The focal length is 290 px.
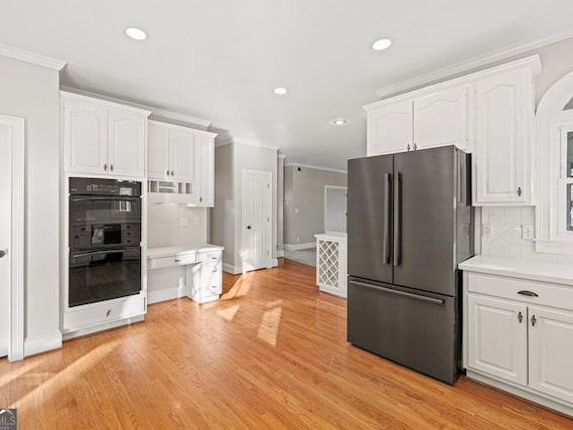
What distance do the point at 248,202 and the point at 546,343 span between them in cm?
489

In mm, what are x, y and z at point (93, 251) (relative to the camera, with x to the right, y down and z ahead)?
(-2009, 375, 2960)

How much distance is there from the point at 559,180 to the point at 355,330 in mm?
2114

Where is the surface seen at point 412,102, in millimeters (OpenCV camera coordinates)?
(1217, -1096, 2896)

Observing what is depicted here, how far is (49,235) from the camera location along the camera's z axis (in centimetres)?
265

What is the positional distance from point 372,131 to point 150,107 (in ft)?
9.51

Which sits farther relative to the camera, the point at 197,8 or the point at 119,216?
the point at 119,216

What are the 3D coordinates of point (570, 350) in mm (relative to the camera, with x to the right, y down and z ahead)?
(1814, 870, 1951)

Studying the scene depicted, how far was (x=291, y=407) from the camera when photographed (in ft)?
6.59

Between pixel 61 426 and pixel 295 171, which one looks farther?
pixel 295 171

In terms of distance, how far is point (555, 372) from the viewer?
78.8 inches

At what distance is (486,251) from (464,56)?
1764 mm

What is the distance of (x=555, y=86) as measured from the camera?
2.42 metres

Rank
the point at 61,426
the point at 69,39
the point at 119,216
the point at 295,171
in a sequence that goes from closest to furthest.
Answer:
the point at 61,426 < the point at 69,39 < the point at 119,216 < the point at 295,171

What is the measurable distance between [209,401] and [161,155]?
9.66 feet

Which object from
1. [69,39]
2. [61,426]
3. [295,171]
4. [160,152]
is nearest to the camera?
[61,426]

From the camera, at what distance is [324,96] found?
362cm

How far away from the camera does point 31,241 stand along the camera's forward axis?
255cm

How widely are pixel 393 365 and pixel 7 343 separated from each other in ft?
11.2

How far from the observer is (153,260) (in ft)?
11.8

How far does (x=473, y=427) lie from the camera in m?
1.87

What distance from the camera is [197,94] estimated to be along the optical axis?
11.4 ft
